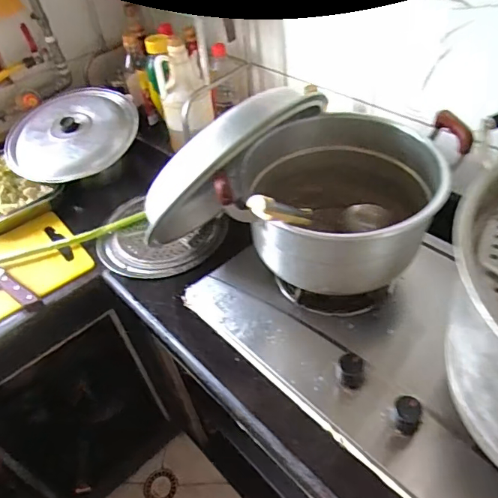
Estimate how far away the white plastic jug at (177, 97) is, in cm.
97.0
